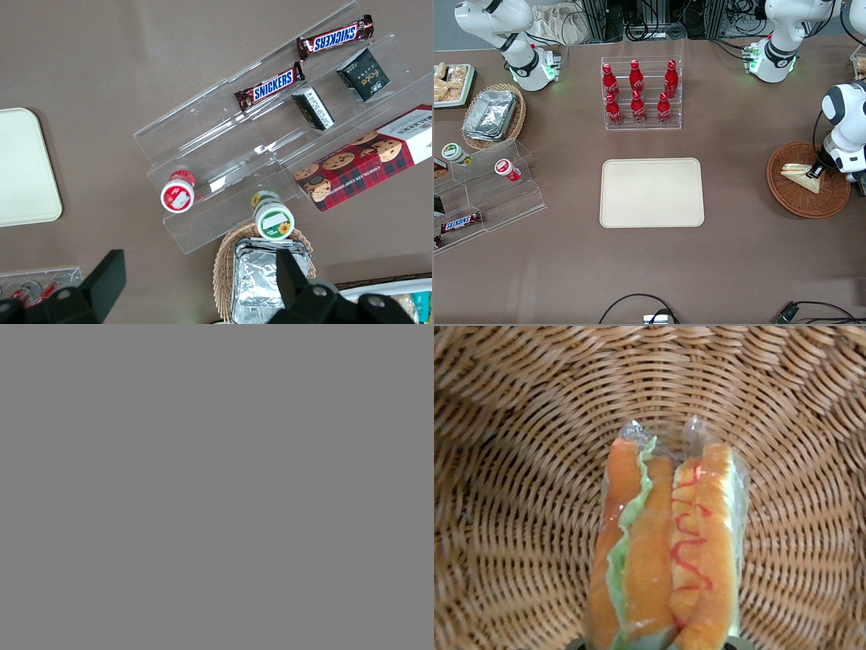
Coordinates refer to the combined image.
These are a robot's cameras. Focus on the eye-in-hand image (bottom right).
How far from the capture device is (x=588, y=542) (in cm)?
23.3

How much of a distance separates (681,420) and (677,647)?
0.139 metres

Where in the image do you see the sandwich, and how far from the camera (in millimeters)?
(666, 570), 120 millimeters

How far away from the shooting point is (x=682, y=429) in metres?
0.222

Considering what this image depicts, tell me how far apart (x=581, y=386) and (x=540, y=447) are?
0.039 meters

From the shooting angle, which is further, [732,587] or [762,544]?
[762,544]

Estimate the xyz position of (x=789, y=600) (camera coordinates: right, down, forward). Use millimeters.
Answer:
(78, 62, 227)

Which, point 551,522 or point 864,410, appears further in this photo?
point 551,522

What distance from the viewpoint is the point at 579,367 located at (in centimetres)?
22.6

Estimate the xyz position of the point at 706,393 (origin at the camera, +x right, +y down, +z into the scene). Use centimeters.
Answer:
(3.0, -5.0, 22.0)

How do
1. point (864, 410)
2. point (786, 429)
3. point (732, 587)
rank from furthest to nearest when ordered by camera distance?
1. point (786, 429)
2. point (864, 410)
3. point (732, 587)

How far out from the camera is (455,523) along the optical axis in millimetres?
235

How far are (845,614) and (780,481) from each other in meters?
0.087

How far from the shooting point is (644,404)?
8.78 inches

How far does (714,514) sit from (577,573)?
120 mm

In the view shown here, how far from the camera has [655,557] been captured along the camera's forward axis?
0.407ft

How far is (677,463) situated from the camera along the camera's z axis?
166mm

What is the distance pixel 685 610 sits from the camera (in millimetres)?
112
